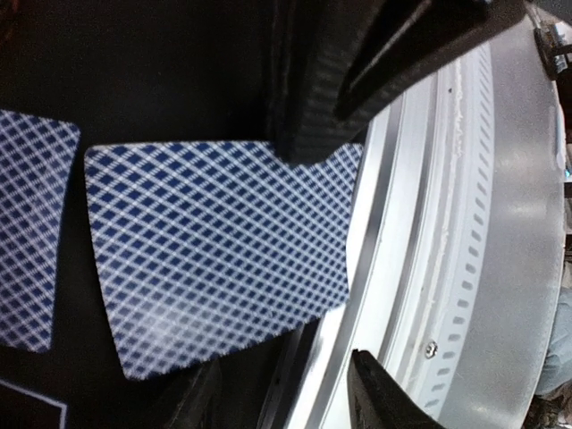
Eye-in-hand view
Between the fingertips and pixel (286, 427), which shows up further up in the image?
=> the fingertips
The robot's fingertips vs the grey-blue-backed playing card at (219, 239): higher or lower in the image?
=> lower
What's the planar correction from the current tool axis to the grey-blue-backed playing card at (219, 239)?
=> 1.8 cm left; 4.5 cm up
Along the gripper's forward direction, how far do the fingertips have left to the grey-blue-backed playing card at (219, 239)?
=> 0.8 cm
